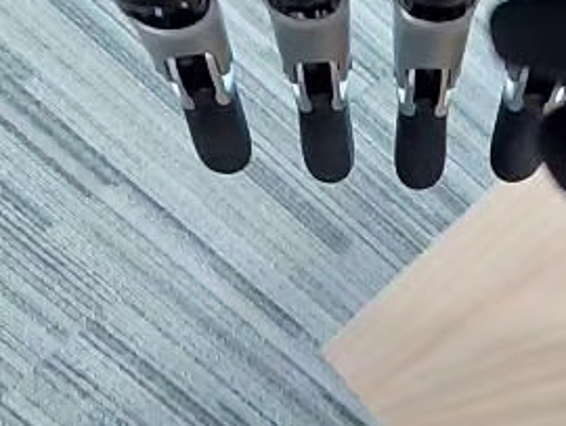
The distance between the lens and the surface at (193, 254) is 26.7in.
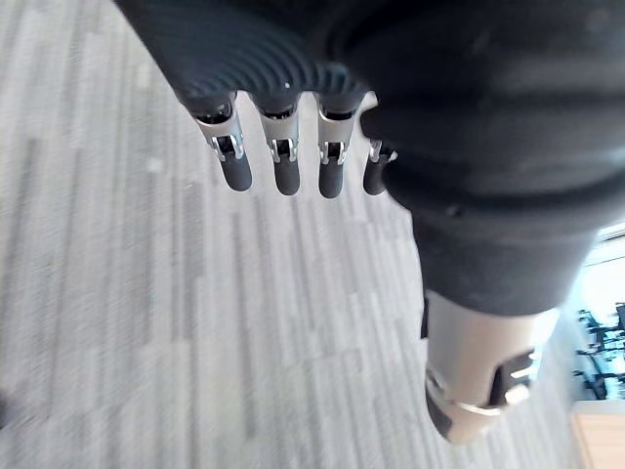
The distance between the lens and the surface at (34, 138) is 21.1in.
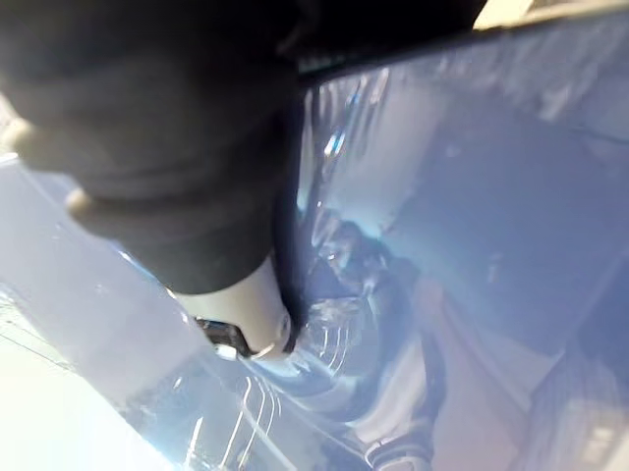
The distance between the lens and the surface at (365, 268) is 5.8in.
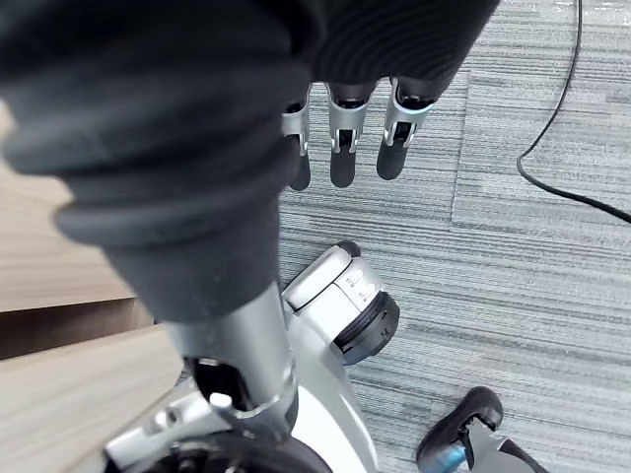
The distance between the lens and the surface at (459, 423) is 20.1in.
